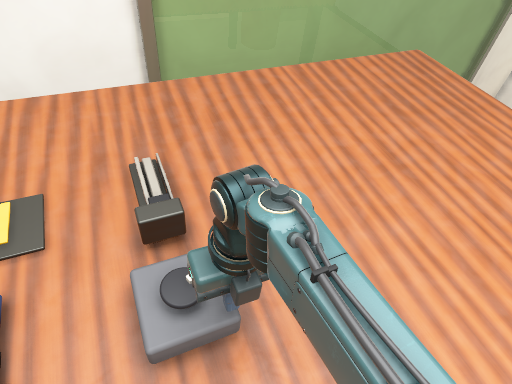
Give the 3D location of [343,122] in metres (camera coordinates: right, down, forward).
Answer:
(0.246, -0.195, 0.971)

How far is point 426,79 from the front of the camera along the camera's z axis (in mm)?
1199

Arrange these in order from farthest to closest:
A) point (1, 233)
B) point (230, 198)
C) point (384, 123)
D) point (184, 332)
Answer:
point (384, 123), point (1, 233), point (184, 332), point (230, 198)

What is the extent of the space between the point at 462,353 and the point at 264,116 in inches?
27.20

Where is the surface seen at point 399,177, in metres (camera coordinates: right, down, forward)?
(0.344, -0.035, 0.829)

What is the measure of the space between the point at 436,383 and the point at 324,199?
0.584m

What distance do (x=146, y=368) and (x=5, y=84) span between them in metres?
1.191

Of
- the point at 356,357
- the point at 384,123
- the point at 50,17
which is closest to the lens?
the point at 356,357

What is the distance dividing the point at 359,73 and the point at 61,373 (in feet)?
3.775

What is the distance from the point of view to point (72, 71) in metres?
1.265

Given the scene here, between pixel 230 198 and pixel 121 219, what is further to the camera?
pixel 121 219

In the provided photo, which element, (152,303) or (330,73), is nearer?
(152,303)

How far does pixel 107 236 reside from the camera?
64.3 cm

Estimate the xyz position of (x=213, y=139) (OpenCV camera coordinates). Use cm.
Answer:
(-10.7, -13.2, 86.9)

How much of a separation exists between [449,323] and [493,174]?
0.474 metres

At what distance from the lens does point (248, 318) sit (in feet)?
1.831

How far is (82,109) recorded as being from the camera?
2.984 feet

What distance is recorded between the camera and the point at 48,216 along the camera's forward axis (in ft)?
2.176

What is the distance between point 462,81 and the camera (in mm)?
1211

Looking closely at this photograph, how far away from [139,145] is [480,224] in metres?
0.789

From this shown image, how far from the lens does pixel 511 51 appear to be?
2.226 m

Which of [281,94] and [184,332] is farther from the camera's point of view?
[281,94]

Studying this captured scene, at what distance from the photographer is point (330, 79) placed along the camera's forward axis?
1.139 metres
